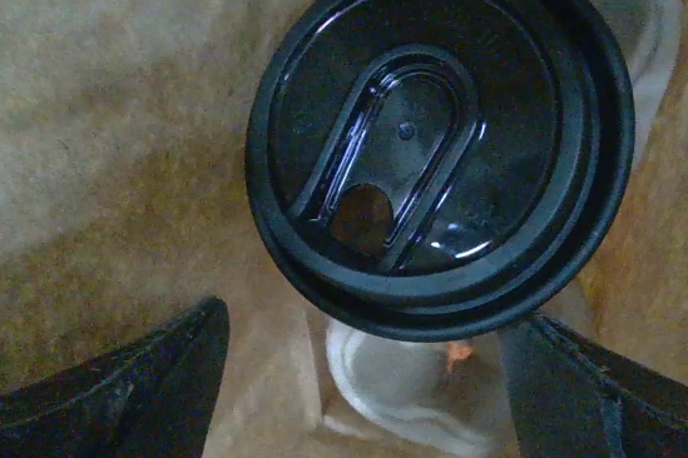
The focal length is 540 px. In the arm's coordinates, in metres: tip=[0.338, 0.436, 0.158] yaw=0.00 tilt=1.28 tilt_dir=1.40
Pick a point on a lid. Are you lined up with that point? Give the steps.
Lid: pixel (415, 109)
Going straight down, the gripper lands at: (363, 309)
Gap right in the picture ≈ -0.015 m (as if seen from straight overhead; perspective puts the point's pixel right of the landing spot)
Gap up in the picture ≈ 0.030 m
Picture right, in the arm's axes = (cos(yaw), sin(yaw)) = (cos(0.00), sin(0.00)) = (1.000, 0.000)
Picture up, in the arm's axes = (-sin(yaw), cos(yaw)) = (0.000, 1.000)
Move = gap right × picture right + gap up × picture up = -0.015 × (1.000, 0.000) + 0.030 × (0.000, 1.000) = (-0.015, 0.030) m
New position = tip + move = (0.338, 0.436) + (-0.015, 0.030) = (0.323, 0.466) m
Length of the move = √((-0.015)² + 0.030²) = 0.034 m
Lined up (within 0.02 m)? 0.034 ≥ 0.02, so no
